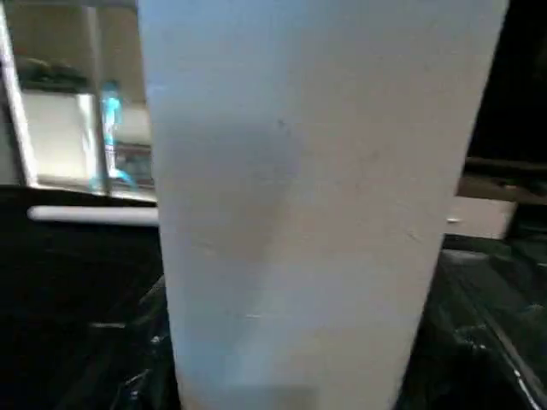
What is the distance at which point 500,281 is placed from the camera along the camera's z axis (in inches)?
21.66

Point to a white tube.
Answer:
(94, 215)

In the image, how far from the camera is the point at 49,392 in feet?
0.966
